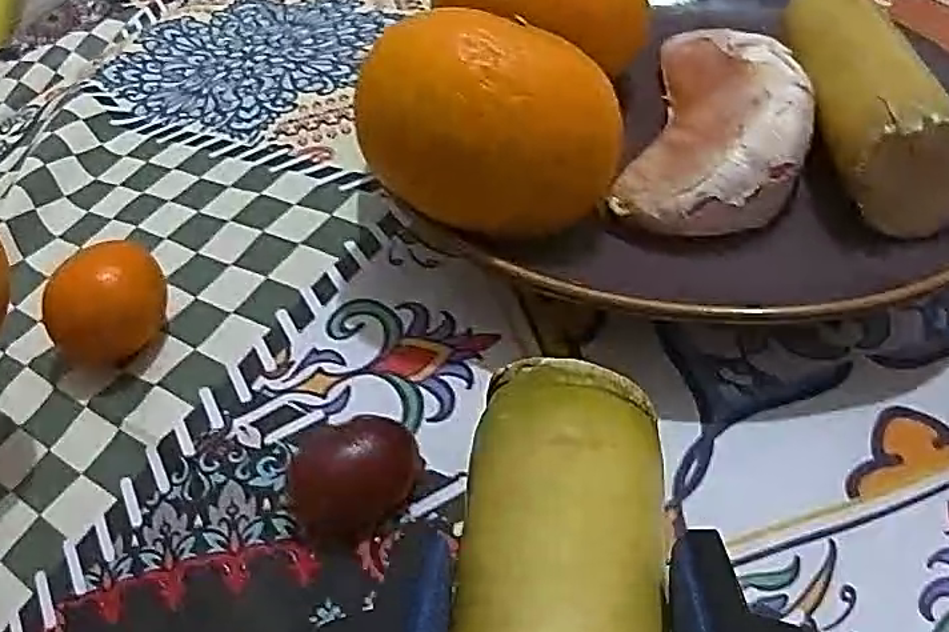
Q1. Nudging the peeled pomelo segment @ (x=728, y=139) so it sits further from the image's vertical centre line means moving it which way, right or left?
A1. right

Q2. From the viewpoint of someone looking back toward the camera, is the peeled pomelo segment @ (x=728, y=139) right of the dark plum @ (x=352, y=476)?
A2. no

